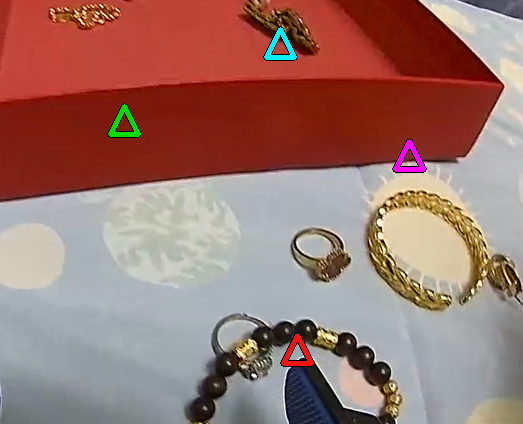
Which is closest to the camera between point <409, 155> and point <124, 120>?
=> point <124, 120>
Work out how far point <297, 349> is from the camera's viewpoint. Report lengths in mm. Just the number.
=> 158
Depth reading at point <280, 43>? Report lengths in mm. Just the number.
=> 284
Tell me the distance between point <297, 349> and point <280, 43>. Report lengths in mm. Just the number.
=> 195
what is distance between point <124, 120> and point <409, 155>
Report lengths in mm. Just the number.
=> 138
